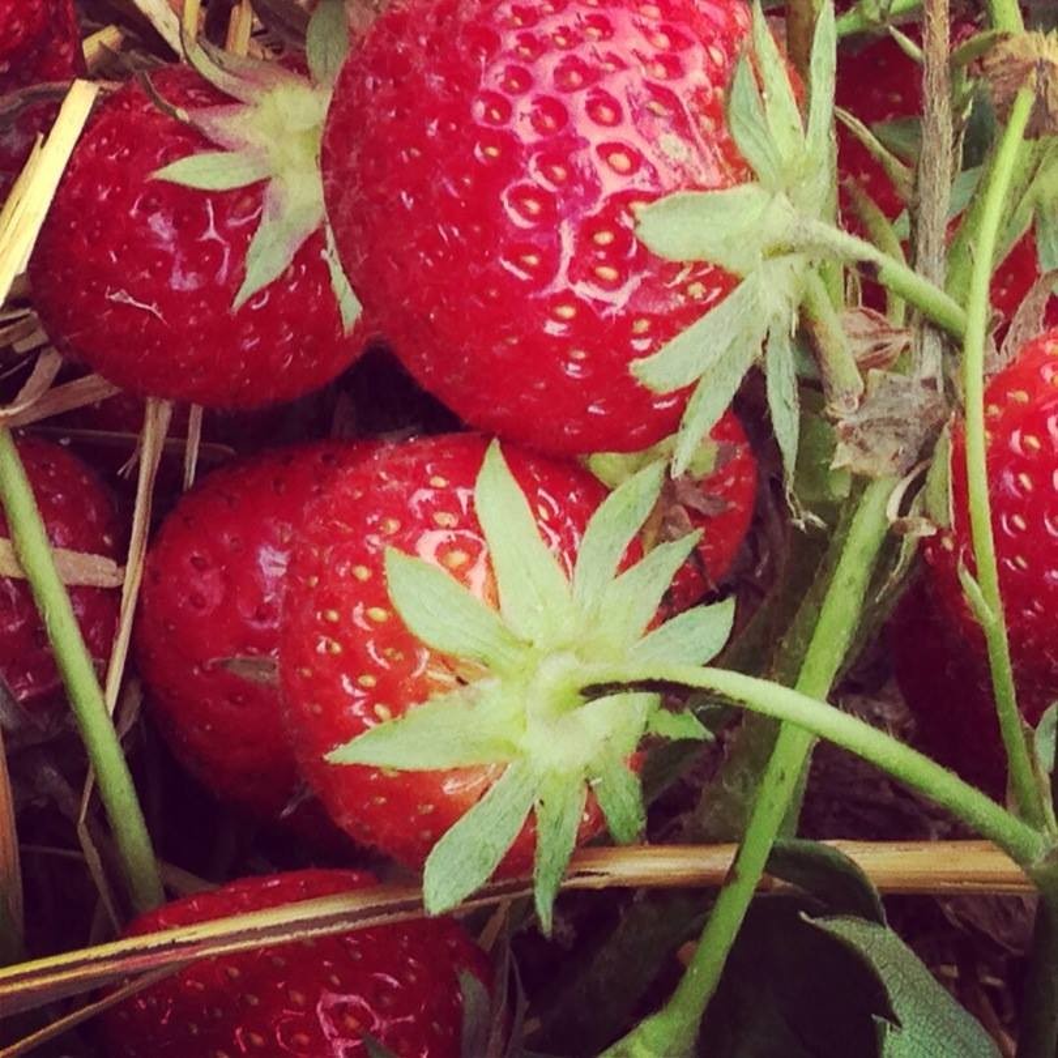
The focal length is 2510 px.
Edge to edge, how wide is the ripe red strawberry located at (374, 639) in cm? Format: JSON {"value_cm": 3}
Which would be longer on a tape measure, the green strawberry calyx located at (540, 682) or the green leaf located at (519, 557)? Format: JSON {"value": "green strawberry calyx"}
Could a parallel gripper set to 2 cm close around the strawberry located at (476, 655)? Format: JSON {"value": false}
